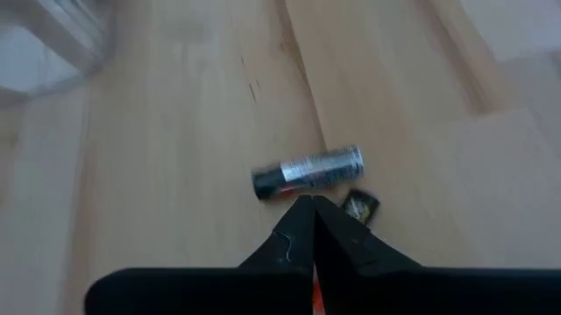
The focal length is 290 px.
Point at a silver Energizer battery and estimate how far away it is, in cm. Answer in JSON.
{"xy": [316, 171], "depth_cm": 12.2}
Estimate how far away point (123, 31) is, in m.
0.201
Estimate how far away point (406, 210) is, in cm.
12.0
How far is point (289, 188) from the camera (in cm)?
12.3
